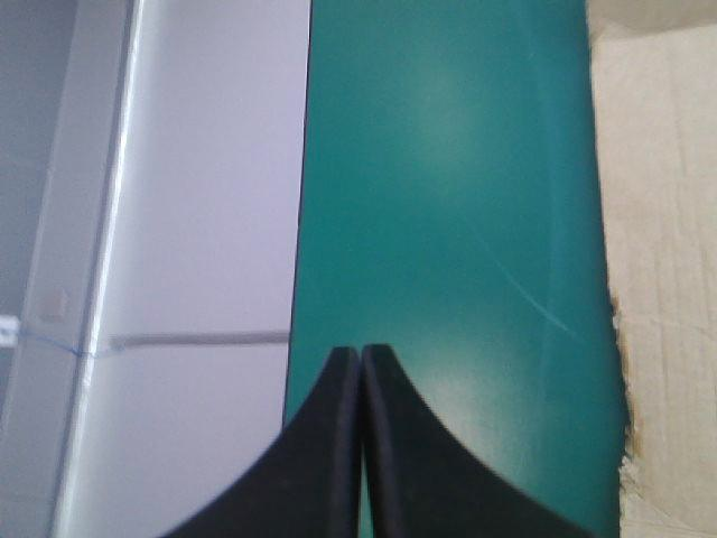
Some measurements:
Figure out whether point (x=441, y=116) or point (x=612, y=141) is nearer the camera. Answer in a sentence. Answer: It's point (x=612, y=141).
Figure out whether point (x=427, y=222) or point (x=169, y=146) is nearer the camera. Answer in a sentence. Answer: It's point (x=427, y=222).
Figure out whether point (x=248, y=340) or point (x=702, y=437) is nearer the camera. Answer in a sentence. Answer: It's point (x=702, y=437).
Guess how far point (x=355, y=114) is from the lens. Tell me briefly. Answer: Around 43.2 centimetres.
Compute the norm of the vector from point (x=427, y=222) to point (x=169, y=146). Answer in a sentence. Answer: The distance is about 29.1 centimetres.
